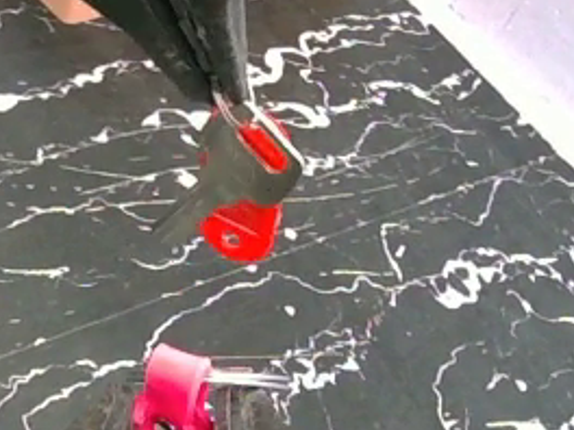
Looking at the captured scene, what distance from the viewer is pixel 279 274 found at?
40.3 cm

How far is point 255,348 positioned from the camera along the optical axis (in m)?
0.366

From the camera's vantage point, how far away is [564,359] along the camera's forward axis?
45.3 centimetres

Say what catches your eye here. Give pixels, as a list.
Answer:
- thin metal ring [255,385]

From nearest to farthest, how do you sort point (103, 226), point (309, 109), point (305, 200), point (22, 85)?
1. point (103, 226)
2. point (22, 85)
3. point (305, 200)
4. point (309, 109)

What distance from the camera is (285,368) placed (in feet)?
1.200

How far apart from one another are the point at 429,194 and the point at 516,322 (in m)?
0.090

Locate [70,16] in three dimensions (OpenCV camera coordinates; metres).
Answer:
(-0.115, -0.105, 0.458)

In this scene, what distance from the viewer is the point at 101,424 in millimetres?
114

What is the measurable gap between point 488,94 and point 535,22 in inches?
2.53

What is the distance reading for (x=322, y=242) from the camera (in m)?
0.432

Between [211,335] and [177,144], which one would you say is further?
[177,144]

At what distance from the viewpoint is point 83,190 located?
0.385 meters

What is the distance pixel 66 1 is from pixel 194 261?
0.166 meters

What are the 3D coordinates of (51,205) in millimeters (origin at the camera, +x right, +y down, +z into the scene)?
(-103, -4, 370)

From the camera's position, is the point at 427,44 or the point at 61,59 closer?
the point at 61,59

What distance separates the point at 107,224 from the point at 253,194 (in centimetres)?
19.7

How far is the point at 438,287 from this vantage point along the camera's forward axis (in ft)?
1.469
